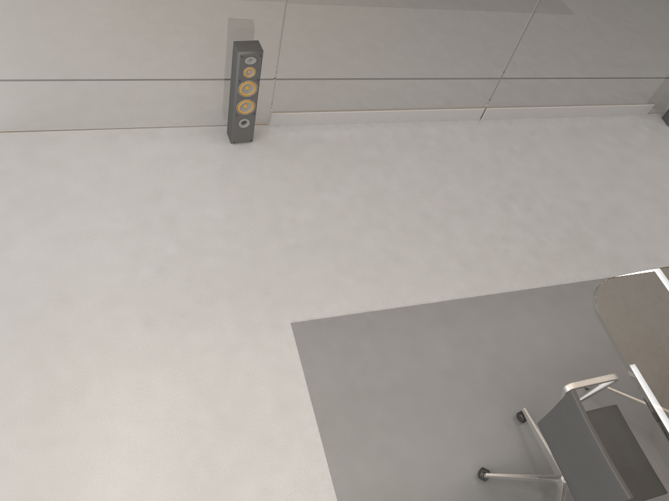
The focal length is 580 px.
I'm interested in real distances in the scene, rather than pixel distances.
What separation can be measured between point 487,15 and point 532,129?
3.89ft

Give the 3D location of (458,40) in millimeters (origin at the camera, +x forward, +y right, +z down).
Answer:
(3903, 834, -1415)

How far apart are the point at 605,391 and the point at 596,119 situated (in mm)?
2637

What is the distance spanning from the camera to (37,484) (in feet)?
7.92

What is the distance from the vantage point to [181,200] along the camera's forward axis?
137 inches

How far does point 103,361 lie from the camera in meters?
2.79

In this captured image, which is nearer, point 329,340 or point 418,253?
point 329,340

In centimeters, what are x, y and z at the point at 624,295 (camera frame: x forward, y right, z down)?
(274, 137, 21)

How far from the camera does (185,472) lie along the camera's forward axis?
8.39 ft

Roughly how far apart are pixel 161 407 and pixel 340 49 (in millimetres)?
2406

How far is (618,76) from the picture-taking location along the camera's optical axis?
15.2ft

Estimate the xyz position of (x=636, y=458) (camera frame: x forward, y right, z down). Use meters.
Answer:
(2.56, 1.33, 0.92)

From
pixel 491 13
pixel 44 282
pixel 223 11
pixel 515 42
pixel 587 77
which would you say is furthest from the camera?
pixel 587 77

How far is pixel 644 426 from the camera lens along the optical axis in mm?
3167

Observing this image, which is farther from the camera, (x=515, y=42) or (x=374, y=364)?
(x=515, y=42)

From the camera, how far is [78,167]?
3485 mm

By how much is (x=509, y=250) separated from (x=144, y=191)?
234cm

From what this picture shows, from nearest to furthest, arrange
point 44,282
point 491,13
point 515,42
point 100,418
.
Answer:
point 100,418
point 44,282
point 491,13
point 515,42

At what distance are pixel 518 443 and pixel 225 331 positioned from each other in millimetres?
1607

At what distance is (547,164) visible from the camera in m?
4.42

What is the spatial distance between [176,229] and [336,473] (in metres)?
1.62

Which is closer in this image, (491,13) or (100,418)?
(100,418)

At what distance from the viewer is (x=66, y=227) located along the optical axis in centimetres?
321
